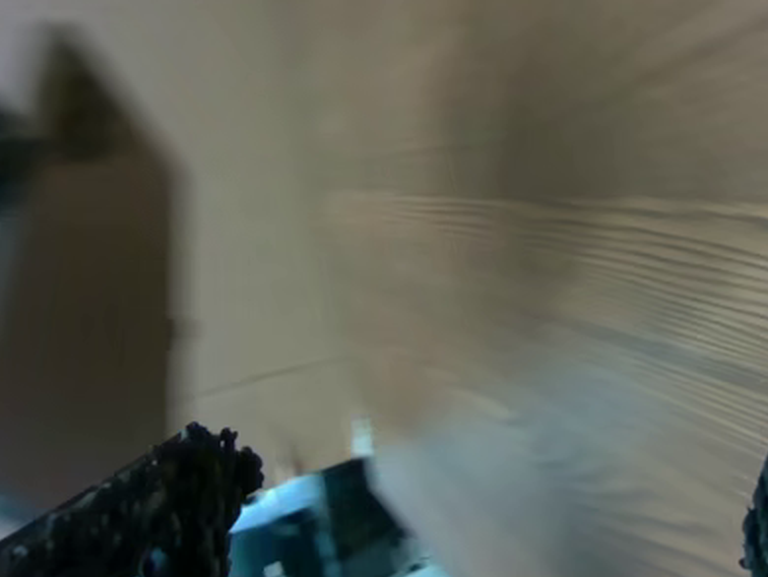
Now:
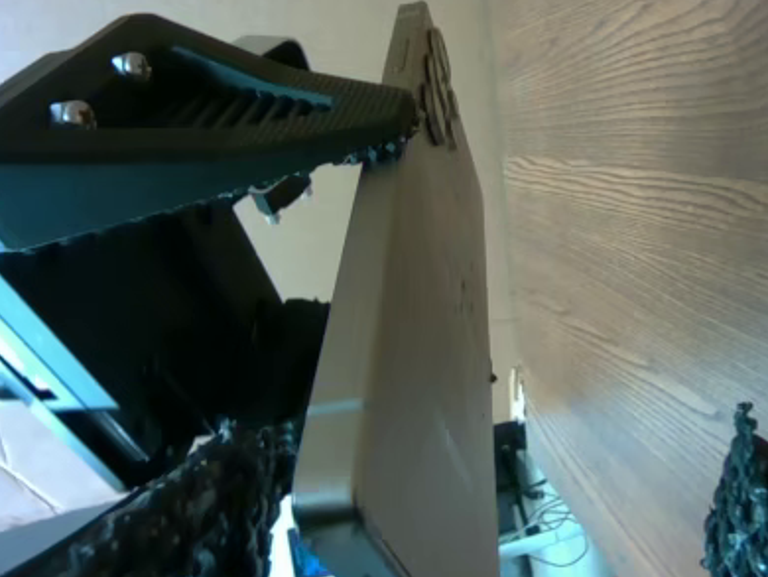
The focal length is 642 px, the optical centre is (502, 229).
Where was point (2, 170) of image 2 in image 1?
moved
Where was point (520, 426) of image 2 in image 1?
[368, 462]
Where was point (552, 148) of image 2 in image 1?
[359, 182]
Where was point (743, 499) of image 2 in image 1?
on the gripper
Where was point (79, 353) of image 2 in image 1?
out of view
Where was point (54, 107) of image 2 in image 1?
moved
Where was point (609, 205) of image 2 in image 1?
[413, 234]
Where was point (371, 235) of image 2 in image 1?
moved
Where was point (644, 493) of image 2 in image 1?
[477, 510]
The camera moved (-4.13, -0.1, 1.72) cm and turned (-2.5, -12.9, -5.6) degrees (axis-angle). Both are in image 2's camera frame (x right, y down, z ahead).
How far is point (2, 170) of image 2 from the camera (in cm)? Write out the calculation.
Same point in image 1: it moved, so can't triangulate
Depth: about 10.5 cm
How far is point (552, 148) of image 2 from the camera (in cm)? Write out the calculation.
Same point in image 1: (359, 182)
Lens distortion: small
Without the rotation = (359, 182) rotated by (2.5, 12.9, 5.6) degrees = (512, 149)
Parallax in x = 512 - 552 = -40 px
Pixels from centre = 512 - 502 = 10 px
Depth = (focal length * move right - pixels from centre * move ahead) / parallax = (642 * (-4.13) - 10 * 1.72) / (-40) = (-2651.46 - 17.2) / (-40) = -2668.66 / (-40) = 66.7 cm
